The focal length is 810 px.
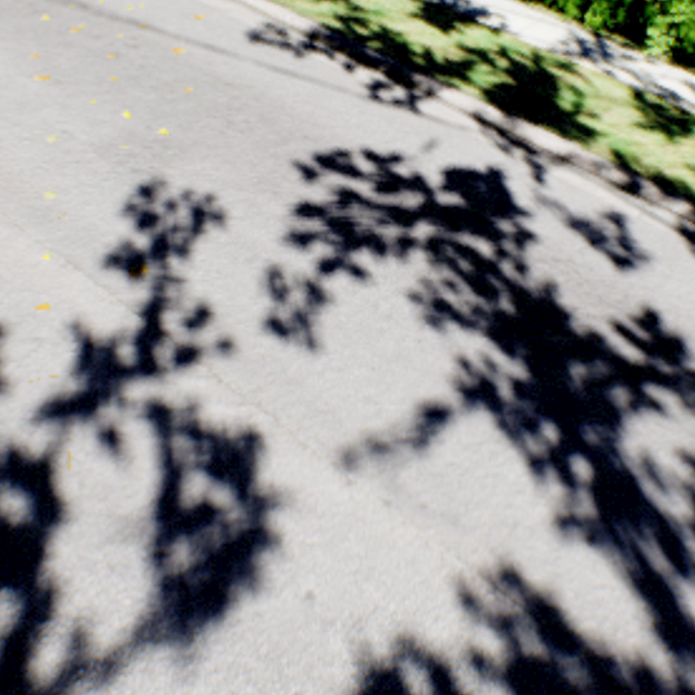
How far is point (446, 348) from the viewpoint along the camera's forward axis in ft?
18.2

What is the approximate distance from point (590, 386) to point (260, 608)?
2.64 m

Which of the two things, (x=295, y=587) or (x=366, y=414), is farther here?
(x=366, y=414)

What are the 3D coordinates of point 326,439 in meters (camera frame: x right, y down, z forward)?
(-0.12, 0.48, 4.86)

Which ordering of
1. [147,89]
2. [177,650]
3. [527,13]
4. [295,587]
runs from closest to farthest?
[177,650] → [295,587] → [147,89] → [527,13]

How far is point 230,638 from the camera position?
4009 mm

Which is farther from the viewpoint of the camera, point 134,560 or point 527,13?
point 527,13

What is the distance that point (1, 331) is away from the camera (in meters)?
5.02

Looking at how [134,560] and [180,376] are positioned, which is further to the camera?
[180,376]

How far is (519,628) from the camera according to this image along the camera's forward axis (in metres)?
4.27

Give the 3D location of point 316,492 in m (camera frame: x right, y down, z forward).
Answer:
(-0.17, 0.73, 4.60)

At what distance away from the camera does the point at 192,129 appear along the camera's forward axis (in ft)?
22.8

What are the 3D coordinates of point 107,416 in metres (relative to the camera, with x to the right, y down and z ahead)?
(-1.35, 0.34, 4.71)

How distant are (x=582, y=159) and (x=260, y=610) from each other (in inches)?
208

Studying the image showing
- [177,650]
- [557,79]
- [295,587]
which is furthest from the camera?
[557,79]

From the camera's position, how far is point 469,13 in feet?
32.1

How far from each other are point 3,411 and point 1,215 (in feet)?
5.94

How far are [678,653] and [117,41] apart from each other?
710 centimetres

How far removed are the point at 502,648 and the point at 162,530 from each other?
1.74 meters

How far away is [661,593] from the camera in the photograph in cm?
453

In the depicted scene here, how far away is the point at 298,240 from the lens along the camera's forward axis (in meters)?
6.10

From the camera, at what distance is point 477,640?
4.19m

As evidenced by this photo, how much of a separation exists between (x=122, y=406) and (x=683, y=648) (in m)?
3.19
